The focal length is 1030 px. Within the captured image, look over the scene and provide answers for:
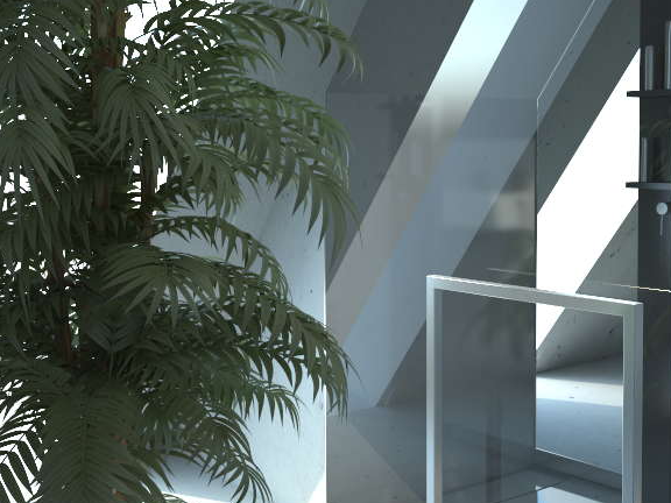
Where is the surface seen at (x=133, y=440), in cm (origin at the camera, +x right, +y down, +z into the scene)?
(-29, 27, 147)

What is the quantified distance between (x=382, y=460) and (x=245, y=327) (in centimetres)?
161

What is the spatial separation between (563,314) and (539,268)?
13 cm

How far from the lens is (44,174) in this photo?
1.37 metres

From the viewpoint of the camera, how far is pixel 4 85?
142 centimetres

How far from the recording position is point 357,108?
10.0 feet

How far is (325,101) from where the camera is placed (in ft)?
10.4

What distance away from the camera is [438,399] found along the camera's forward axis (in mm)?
2712

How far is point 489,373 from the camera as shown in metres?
2.72

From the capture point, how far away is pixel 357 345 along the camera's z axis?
3132 millimetres

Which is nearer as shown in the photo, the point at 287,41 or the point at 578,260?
the point at 578,260

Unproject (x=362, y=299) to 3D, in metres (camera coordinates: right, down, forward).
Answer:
(0.08, 0.14, 3.10)

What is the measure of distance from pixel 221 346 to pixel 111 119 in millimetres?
448

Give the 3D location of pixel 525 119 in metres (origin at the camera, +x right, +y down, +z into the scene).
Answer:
(0.47, -0.33, 2.56)

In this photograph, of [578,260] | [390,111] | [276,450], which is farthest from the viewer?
[276,450]

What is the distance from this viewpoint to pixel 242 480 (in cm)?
206

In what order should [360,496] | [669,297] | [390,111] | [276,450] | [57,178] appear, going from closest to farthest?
[57,178]
[669,297]
[390,111]
[360,496]
[276,450]

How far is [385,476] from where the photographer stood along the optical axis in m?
3.07

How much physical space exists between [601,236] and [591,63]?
0.40m

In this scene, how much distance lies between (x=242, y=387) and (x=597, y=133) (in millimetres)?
1119

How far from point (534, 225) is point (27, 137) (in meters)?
1.49

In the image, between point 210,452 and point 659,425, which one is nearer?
point 210,452

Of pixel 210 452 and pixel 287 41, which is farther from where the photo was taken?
pixel 287 41
